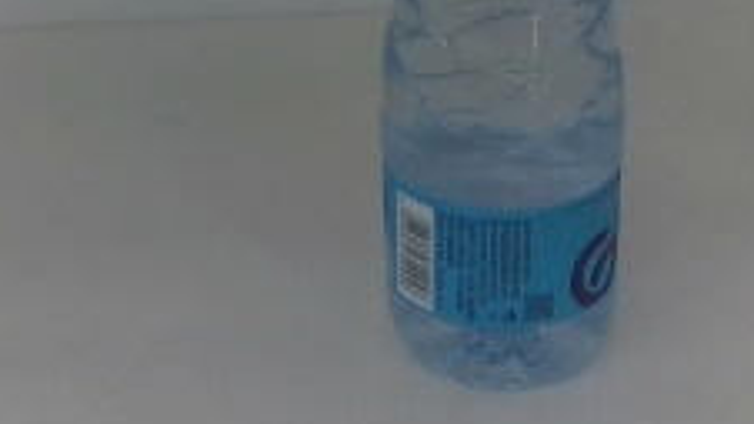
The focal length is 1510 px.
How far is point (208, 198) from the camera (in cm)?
52.7
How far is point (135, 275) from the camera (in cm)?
48.6
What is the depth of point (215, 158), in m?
0.551
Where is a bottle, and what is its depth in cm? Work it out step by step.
Location: (498, 128)
Opposite edges: (385, 81), (622, 81)
Apparent span = 622 - 385 = 237 px
True span ≈ 6.4 cm
Distance = focal length × true span / apparent span = 1510 × 6.4 / 237 = 40.8 cm
